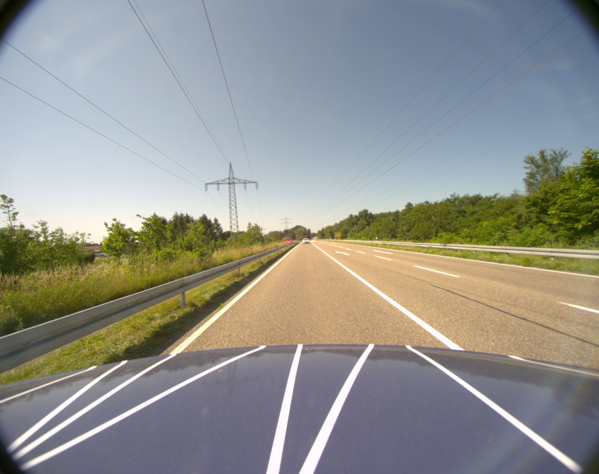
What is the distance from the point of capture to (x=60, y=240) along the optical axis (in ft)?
45.8

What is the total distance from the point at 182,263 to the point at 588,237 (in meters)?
22.2

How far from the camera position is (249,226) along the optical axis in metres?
57.2

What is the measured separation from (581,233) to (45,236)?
32.2 m

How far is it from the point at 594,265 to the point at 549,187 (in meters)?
13.0

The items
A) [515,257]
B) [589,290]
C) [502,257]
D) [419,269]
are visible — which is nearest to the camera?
[589,290]

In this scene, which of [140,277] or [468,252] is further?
[468,252]

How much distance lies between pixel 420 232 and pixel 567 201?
701 inches

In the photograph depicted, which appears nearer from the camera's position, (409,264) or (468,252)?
(409,264)

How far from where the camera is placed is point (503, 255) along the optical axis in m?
11.0

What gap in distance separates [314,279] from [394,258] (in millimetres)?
8453

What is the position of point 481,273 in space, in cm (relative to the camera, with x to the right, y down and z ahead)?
(720, 137, 838)

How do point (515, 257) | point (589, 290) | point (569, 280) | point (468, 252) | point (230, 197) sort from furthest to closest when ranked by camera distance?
point (230, 197), point (468, 252), point (515, 257), point (569, 280), point (589, 290)

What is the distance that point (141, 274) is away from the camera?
9542 millimetres

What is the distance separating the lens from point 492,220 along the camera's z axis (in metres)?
19.1

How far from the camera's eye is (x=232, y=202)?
61.6 m

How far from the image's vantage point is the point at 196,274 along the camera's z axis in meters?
11.6

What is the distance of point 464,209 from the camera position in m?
45.3

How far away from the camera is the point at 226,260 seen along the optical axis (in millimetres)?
15899

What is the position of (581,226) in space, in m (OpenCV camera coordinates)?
(15.30, -0.70, 11.45)

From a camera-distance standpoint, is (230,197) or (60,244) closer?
(60,244)

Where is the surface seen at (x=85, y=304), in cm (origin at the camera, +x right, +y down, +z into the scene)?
(-596, 179, 583)

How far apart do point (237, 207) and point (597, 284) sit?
62696mm
